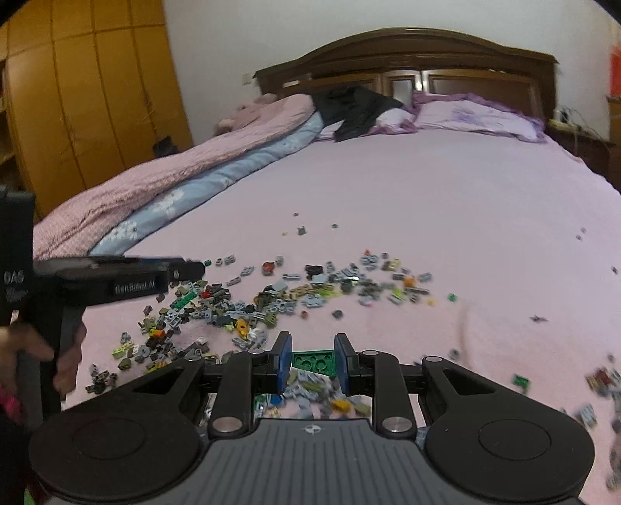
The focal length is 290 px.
What depth does the camera see the spot at (165,92) at?
A) 3286 millimeters
B) 2042 millimeters
=> B) 2042 millimeters
Checking: how far is the green plate at (314,362) from my camera right now?
A) 820 millimeters
B) 246 millimeters
C) 450 millimeters
D) 135 millimeters
=> D) 135 millimeters
The spot at (127,215) closer than the spot at (191,124)?
A) No
B) Yes
=> B) Yes
Can you tell how far the spot at (479,125) is from the camera?
A) 1154 millimeters
B) 793 millimeters
C) 1679 millimeters
D) 545 millimeters
=> A) 1154 millimeters
How long would a straight line from the green plate at (314,362) to the spot at (191,124) be?
A) 1701 millimeters
B) 2922 millimeters
C) 990 millimeters
D) 5019 millimeters
=> B) 2922 millimeters
If I'm looking through this camera, how far away is the spot at (126,285)?
A) 160 millimeters
B) 241 millimeters
C) 364 millimeters
=> A) 160 millimeters
